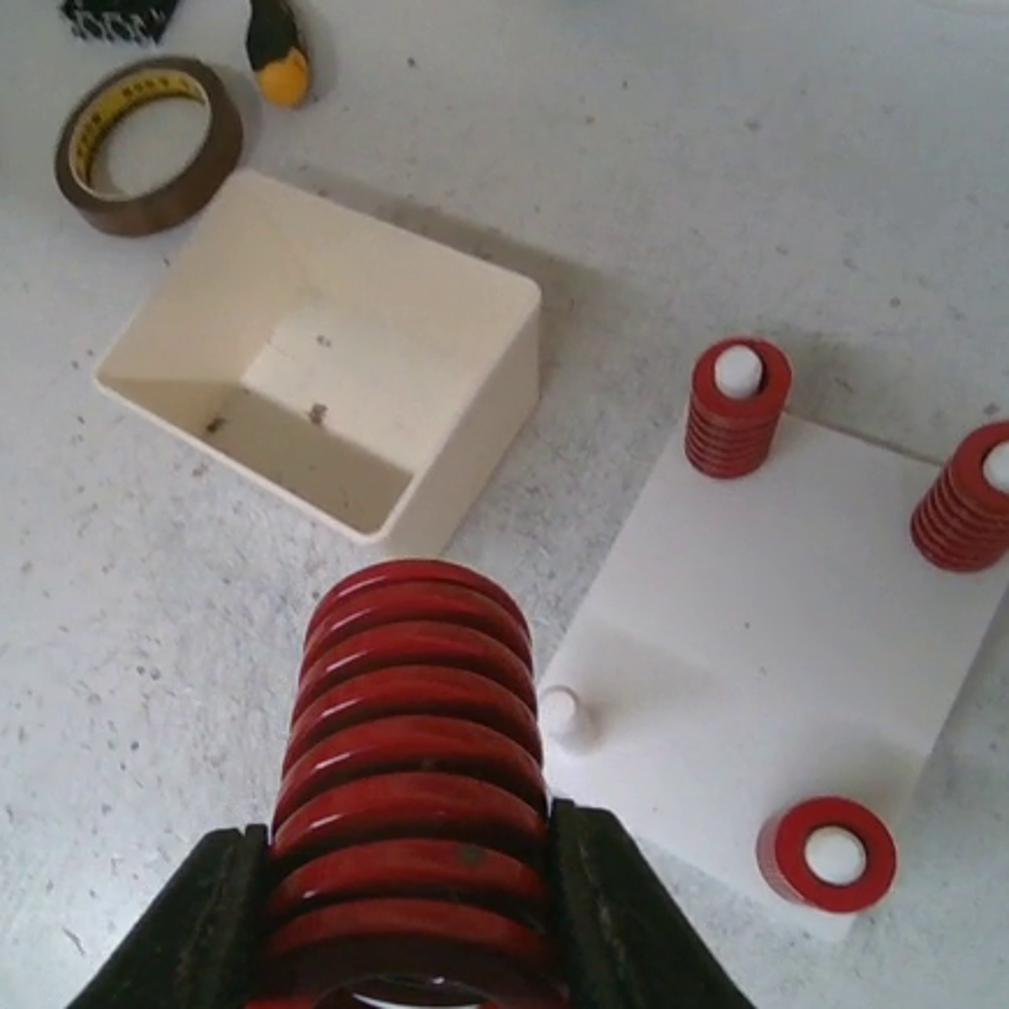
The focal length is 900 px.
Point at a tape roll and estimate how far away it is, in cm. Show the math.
Location: (165, 79)
Edges: (82, 214), (219, 76)
Size in pixels = √((219 − 82)² + (214 − 76)²) = 194 px
True size ≈ 10.0 cm
Depth = focal length × true size / size in pixels = 900 × 10.0 / 194 = 46.4 cm
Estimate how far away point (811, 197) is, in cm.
36.4
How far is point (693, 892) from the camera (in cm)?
29.9
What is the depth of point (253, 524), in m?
0.390
